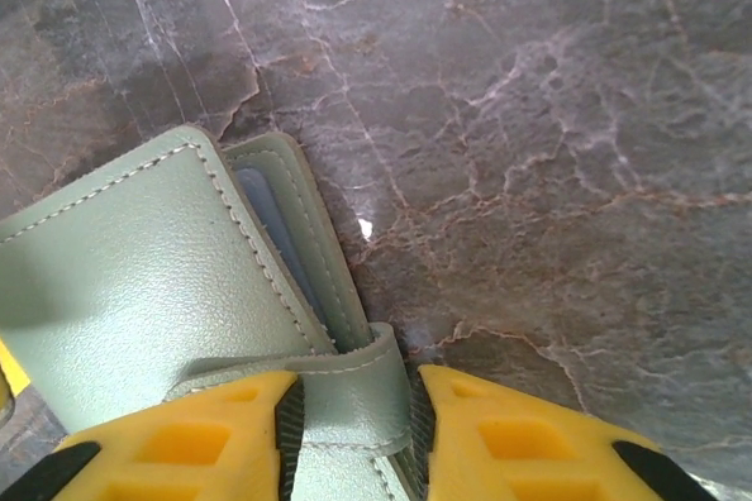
1. The soft sage-green bifold card holder at (x=139, y=287) sits on which side of the fingers, left or right?
left
2. How far above or below the gripper's pointing line does the soft sage-green bifold card holder at (x=139, y=287) sit in the in-hand camera, in centimeters? Leave out the unit. Use signs: + is up.
+1.8
3. How far does the soft sage-green bifold card holder at (x=139, y=287) lie from the point of view of this shot, in centimeters? Leave out the unit.
9.2
